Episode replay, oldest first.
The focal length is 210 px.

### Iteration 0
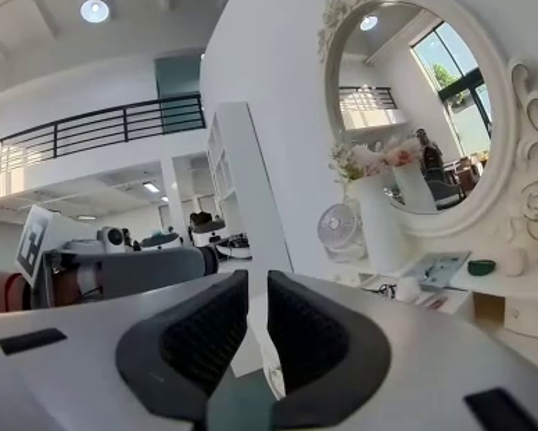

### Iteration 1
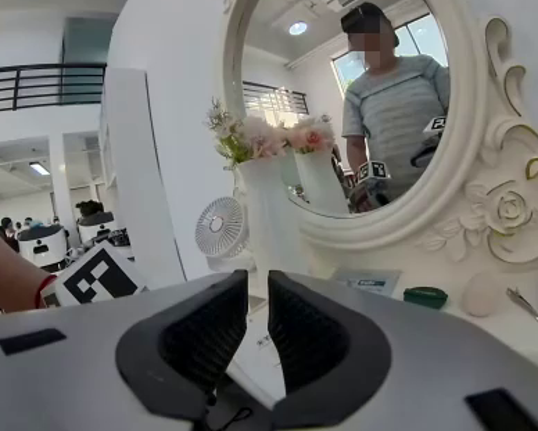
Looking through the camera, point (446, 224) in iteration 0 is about 0.41 m away.
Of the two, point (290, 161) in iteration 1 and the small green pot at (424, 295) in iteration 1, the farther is point (290, 161) in iteration 1.
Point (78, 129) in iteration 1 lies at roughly 2.26 m from the camera.
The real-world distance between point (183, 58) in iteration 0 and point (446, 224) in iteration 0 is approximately 5.39 m.
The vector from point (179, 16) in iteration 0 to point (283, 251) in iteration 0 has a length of 5.38 m.
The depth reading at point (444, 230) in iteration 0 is 0.42 m.
